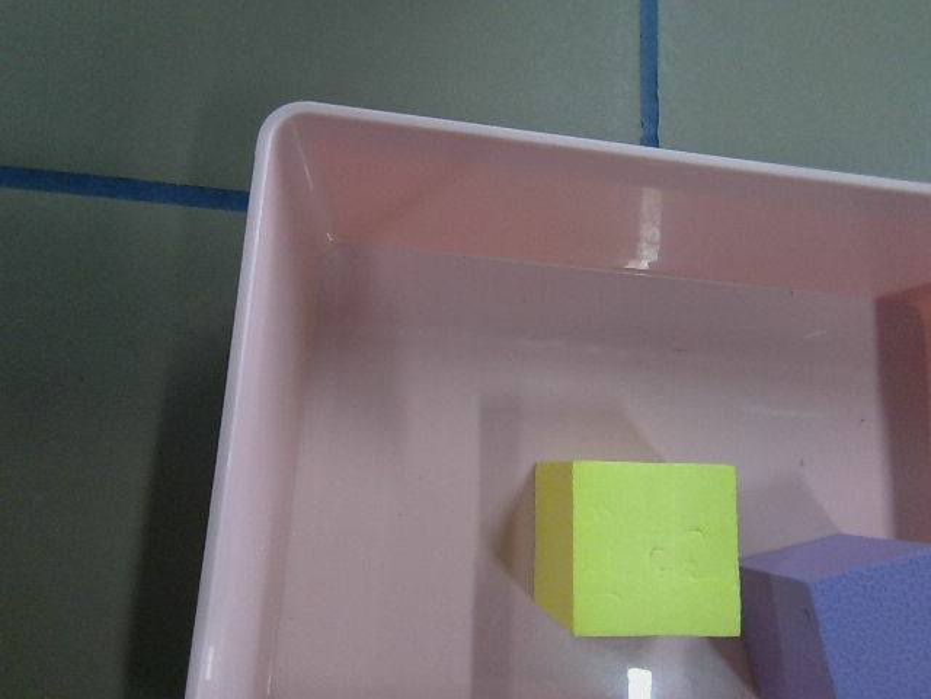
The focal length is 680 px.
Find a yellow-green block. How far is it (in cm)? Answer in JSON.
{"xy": [634, 557], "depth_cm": 24.7}
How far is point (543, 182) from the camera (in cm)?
24.9
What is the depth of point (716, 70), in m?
0.358
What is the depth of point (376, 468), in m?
0.297
